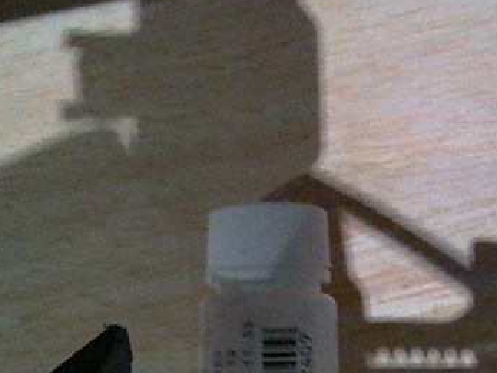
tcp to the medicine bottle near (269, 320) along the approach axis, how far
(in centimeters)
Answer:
About 0.9cm
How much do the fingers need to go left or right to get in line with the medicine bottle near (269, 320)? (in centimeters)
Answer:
1.6cm left
